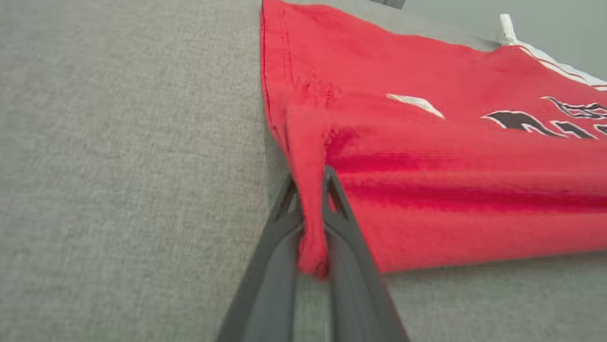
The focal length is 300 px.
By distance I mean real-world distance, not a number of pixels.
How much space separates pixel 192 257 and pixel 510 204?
0.157m

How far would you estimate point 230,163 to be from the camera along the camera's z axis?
5.64 inches

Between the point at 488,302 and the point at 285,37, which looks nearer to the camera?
the point at 488,302

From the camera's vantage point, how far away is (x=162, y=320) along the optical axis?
0.103 m

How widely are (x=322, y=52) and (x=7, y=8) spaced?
0.206 m

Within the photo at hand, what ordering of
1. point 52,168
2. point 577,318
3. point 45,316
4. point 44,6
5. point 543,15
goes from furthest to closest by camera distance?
point 543,15
point 44,6
point 577,318
point 52,168
point 45,316

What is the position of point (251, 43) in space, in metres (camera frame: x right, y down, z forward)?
(-0.036, -0.090, 0.205)

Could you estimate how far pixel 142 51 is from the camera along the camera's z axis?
0.174m

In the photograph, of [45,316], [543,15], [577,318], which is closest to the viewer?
[45,316]

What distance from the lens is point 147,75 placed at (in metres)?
0.163

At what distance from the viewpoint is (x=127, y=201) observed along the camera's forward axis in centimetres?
12.1

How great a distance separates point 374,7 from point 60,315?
0.344 metres

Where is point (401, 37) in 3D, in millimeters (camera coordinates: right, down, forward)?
(85, -116, 250)

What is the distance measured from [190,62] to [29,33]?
94mm

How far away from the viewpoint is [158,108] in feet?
0.497

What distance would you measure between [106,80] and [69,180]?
6.4 cm

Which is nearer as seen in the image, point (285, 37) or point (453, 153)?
point (453, 153)

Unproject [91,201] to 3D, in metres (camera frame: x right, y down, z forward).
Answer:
(-0.084, 0.012, 0.117)

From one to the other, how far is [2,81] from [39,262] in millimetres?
103

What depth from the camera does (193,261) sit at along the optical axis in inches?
4.54

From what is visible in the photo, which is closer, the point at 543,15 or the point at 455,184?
the point at 455,184

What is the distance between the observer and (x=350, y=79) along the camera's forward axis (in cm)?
19.2

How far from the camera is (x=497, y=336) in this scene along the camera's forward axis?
0.129 meters
